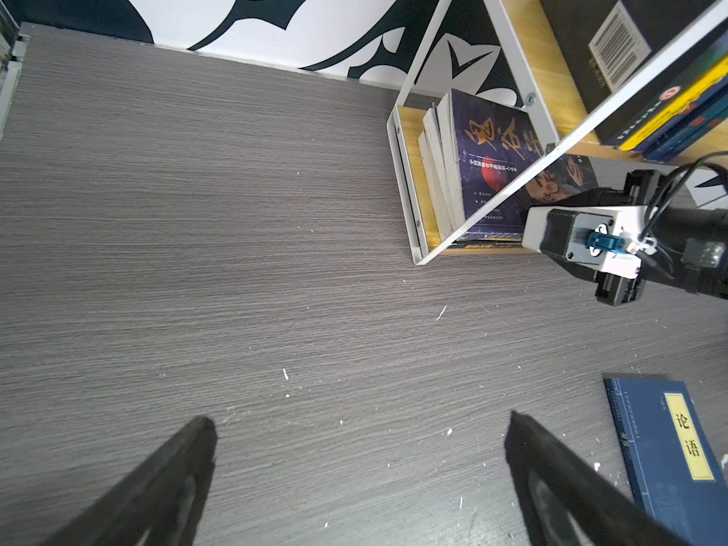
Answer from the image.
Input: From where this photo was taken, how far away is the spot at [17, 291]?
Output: 24.6 centimeters
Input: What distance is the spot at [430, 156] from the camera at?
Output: 36.3 centimeters
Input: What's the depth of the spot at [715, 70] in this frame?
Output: 15.8 centimeters
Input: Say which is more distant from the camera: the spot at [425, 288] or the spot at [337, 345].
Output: The spot at [425, 288]
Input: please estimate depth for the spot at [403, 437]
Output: 30.4 centimeters
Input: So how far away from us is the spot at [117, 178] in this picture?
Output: 30.1 centimeters
